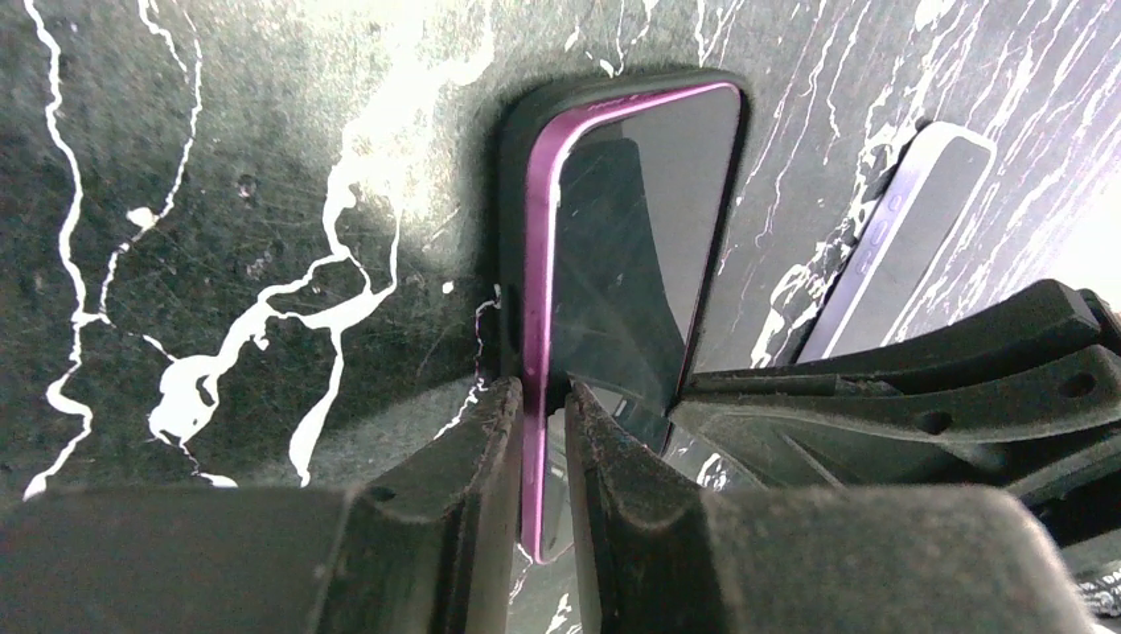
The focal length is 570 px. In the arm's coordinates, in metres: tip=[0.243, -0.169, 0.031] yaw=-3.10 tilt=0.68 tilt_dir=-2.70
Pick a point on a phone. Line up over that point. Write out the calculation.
Phone: pixel (620, 148)
Spot straight below the gripper: (541, 390)
Offset right in the image ≈ 0.021 m
Offset up in the image ≈ 0.059 m
Image right, in the arm's axes = (cos(yaw), sin(yaw)) = (cos(-3.10), sin(-3.10)) = (-0.999, -0.042)
Image up, in the arm's axes = (-sin(yaw), cos(yaw)) = (0.042, -0.999)
Move = offset right · image right + offset up · image up = 0.021 · (-0.999, -0.042) + 0.059 · (0.042, -0.999) = (-0.019, -0.060) m
New position = tip + move = (0.243, -0.169) + (-0.019, -0.060) = (0.224, -0.229) m
Length of the move = √((-0.019)² + (-0.060)²) = 0.063 m
Lined up already (within 0.02 m)? 0.063 ≥ 0.02, so no
